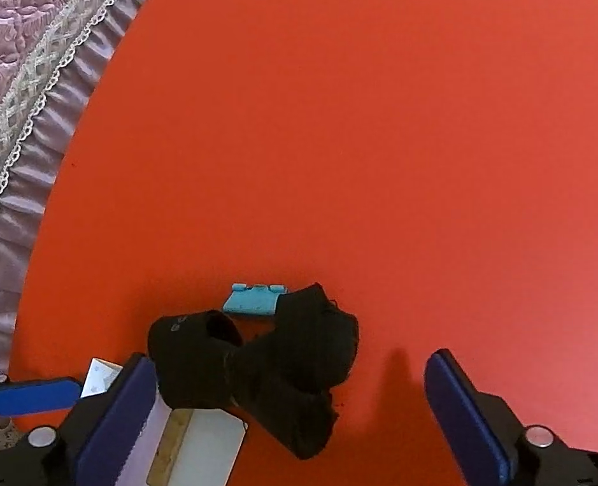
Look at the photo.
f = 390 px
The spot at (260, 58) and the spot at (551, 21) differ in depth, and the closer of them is the spot at (551, 21).
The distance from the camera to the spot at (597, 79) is 13.8 centimeters.
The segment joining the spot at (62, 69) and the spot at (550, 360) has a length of 44.0 centimeters.
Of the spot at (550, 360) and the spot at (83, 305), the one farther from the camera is the spot at (83, 305).
